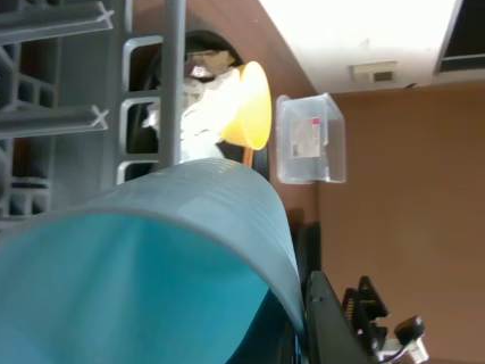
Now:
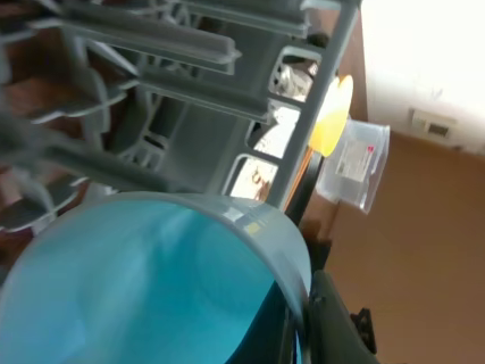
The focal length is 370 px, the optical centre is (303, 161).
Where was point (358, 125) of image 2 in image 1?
[298, 103]
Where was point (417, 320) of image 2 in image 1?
[429, 263]
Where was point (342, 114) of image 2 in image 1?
[262, 101]
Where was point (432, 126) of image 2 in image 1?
[376, 75]
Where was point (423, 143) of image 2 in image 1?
[375, 94]
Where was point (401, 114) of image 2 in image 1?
[343, 75]
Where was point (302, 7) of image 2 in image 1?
[128, 18]
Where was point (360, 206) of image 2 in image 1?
[327, 179]
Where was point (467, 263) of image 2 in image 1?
[456, 192]
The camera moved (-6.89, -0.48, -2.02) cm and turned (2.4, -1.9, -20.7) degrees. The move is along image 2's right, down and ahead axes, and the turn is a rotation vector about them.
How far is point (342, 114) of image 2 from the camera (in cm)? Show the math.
Same point in image 1: (262, 101)
Lens distortion: small
Without the rotation = (262, 101) rotated by (-2.4, 1.9, 20.7) degrees = (295, 108)
Shift in x = 295 − 342 = -47 px
Pixels from centre = 295 − 303 = -8 px
Depth = (focal length × move right − pixels from centre × move ahead) / shift = (370 × (-6.89) − (-8) × (-2.02)) / (-47) = (-2549.3 − 16.16) / (-47) = -2565.46 / (-47) = 54.6 cm
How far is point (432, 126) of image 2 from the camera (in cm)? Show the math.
Same point in image 1: (376, 75)
Lens distortion: small
Without the rotation = (376, 75) rotated by (-2.4, 1.9, 20.7) degrees = (411, 124)
Shift in x = 411 − 432 = -21 px
Pixels from centre = 411 − 303 = 108 px
Depth = (focal length × move right − pixels from centre × move ahead) / shift = (370 × (-6.89) − 108 × (-2.02)) / (-21) = (-2549.3 − (-218.16)) / (-21) = -2331.14 / (-21) = 111.0 cm
